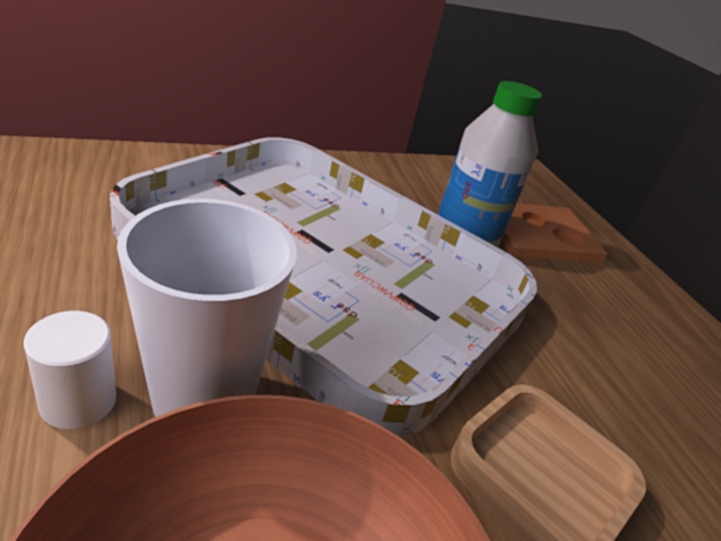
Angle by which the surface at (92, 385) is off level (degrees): 90
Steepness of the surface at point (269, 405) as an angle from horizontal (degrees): 89
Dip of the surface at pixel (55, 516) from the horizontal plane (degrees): 83
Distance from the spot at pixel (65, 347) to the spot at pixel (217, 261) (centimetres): 7.3
